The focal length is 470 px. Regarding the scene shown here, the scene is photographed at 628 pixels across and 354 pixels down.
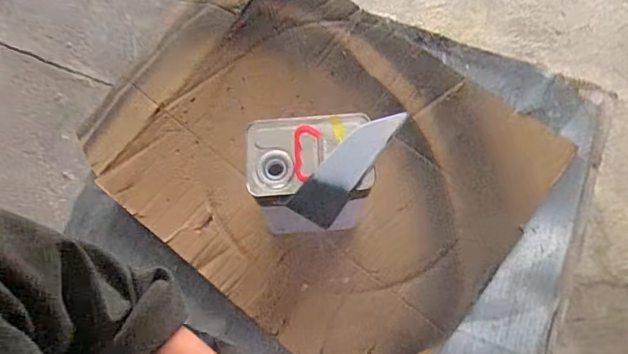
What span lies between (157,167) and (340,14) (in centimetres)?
48.8

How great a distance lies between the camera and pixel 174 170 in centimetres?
88.2

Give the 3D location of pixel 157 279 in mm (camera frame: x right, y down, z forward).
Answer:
(-122, 80, 366)

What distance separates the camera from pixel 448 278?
0.829 m

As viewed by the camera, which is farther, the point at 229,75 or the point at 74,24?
the point at 74,24

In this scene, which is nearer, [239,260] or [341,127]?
[341,127]

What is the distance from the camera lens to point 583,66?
1731mm

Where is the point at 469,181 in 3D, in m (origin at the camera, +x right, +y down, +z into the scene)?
(0.295, 0.008, 0.889)

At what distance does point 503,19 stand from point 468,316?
1.382 m

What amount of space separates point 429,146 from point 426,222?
0.149 m

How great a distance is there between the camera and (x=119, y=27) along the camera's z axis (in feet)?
5.614

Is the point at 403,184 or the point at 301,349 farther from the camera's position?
the point at 403,184

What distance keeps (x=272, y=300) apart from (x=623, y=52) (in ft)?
5.467

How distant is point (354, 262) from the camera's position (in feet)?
2.756

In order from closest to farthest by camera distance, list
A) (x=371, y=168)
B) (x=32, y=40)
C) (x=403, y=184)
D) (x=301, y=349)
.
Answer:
1. (x=371, y=168)
2. (x=301, y=349)
3. (x=403, y=184)
4. (x=32, y=40)

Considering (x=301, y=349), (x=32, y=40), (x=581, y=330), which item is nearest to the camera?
(x=301, y=349)

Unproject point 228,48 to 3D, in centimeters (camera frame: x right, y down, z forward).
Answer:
(-17.8, -26.6, 97.2)

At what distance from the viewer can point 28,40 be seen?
1735 mm

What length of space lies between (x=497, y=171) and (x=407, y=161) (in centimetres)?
17.2

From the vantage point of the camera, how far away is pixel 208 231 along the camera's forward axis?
0.851 m

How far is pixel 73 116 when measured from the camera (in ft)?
5.253

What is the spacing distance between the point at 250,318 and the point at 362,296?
198mm

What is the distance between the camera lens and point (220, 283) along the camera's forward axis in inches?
32.37
